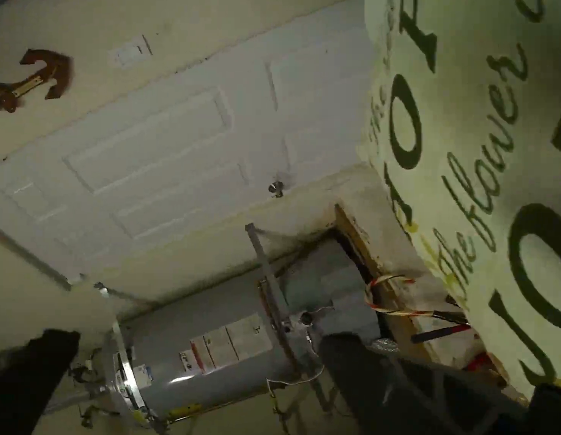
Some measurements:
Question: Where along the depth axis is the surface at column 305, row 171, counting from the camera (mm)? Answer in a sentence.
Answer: From the lens, the surface at column 305, row 171 is about 1779 millimeters away.

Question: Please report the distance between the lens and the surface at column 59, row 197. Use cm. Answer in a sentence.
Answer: Along the camera's viewing axis, the surface at column 59, row 197 is 132.3 centimeters out.

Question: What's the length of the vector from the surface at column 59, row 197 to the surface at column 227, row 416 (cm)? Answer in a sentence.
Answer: In the real scene, the surface at column 59, row 197 and the surface at column 227, row 416 are separated by 152.6 centimeters, point to point.

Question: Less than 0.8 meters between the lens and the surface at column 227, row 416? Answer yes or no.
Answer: no

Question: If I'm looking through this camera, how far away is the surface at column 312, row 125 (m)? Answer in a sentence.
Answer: The z-distance from the camera to the surface at column 312, row 125 is 1.591 meters.

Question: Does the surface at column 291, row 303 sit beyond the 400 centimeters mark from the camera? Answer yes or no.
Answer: no

